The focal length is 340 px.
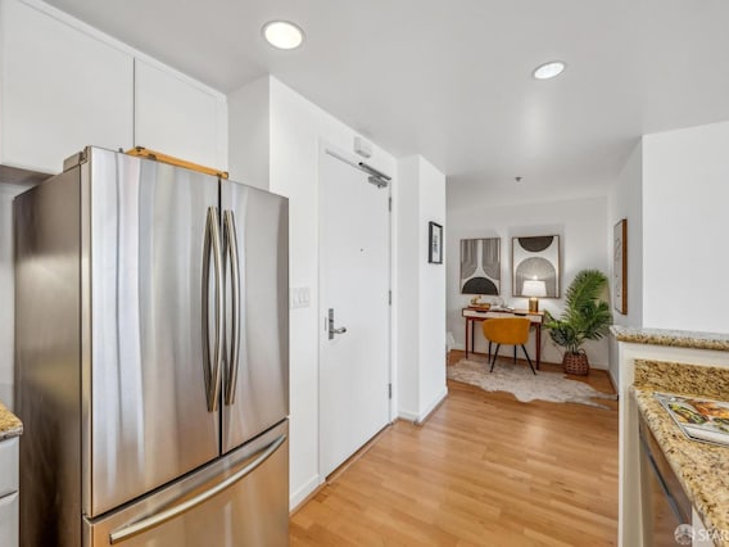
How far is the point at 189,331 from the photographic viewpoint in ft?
3.53

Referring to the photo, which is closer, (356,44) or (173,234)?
(173,234)

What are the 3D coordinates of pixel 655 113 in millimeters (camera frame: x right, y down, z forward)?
(1847, -1019, 2227)

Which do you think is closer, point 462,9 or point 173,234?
point 173,234

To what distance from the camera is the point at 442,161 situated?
3.17 meters

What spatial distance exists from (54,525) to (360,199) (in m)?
2.20

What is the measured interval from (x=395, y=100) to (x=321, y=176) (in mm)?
632

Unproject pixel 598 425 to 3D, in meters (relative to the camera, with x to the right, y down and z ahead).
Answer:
(2.01, 1.31, 2.98)

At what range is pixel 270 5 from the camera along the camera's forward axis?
1266mm

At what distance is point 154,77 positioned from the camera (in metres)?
1.51

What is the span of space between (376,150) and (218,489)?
244 cm

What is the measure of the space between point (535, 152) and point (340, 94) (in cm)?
190

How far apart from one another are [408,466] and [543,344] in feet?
11.6

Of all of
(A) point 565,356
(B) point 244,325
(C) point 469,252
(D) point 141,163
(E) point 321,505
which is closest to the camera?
(D) point 141,163

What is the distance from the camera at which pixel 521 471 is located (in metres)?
2.27

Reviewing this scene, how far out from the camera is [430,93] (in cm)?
195

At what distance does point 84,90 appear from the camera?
1271mm

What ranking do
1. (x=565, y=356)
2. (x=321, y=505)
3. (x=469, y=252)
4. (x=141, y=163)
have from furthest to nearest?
(x=469, y=252) → (x=565, y=356) → (x=321, y=505) → (x=141, y=163)

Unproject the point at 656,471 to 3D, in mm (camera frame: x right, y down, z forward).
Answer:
(922, 629, 1108)

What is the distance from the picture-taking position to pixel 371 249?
266 cm

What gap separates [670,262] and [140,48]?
3451 millimetres

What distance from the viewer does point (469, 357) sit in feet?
17.0

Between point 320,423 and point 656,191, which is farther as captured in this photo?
point 656,191
